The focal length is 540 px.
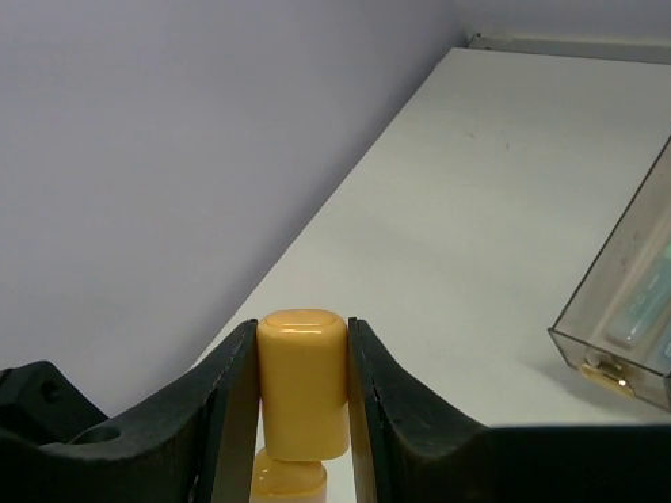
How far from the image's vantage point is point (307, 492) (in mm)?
150

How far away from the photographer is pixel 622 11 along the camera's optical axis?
58.3cm

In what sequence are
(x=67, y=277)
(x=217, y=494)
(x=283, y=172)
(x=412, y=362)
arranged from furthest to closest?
(x=283, y=172) > (x=67, y=277) > (x=412, y=362) > (x=217, y=494)

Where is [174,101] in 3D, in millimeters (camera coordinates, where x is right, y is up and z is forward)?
(-169, 157, 558)

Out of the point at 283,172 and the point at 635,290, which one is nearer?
the point at 635,290

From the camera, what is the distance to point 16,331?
539 mm

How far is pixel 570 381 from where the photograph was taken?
40.9 cm

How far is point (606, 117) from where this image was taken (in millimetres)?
538

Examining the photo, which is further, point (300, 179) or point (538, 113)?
point (300, 179)

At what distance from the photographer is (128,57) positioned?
51.6 cm

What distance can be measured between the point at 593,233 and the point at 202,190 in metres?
0.407

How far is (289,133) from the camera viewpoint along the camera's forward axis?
2.158 ft

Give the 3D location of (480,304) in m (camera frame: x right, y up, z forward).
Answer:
(0.132, -0.048, 0.489)

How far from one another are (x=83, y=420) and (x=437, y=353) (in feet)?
1.185

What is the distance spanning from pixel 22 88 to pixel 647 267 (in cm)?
55.2

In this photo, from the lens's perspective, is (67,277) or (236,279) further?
(236,279)

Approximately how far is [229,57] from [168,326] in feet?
1.051

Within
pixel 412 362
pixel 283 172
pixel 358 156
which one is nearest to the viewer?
pixel 412 362

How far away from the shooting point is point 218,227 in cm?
64.3

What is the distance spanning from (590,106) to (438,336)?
289mm

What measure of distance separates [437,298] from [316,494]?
380 millimetres

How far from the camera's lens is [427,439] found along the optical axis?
7.0cm

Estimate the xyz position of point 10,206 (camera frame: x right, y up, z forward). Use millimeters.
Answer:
(-307, 42, 496)
